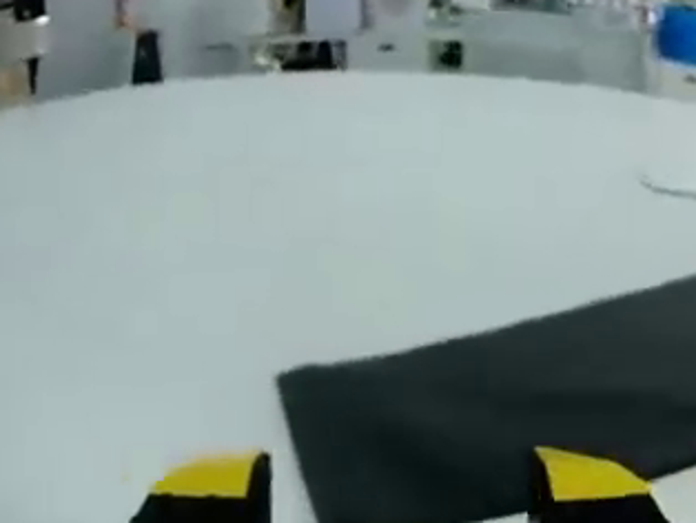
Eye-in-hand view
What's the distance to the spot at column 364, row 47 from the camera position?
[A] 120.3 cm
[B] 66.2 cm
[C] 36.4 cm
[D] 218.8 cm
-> D
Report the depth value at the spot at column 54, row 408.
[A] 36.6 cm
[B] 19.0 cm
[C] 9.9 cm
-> B
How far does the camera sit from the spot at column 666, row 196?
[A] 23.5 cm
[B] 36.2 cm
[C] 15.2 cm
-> B
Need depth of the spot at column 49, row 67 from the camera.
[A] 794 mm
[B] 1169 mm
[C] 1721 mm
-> B
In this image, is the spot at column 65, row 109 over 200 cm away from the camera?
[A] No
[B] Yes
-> A
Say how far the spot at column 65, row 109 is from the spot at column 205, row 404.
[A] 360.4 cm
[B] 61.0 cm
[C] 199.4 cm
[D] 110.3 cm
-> D
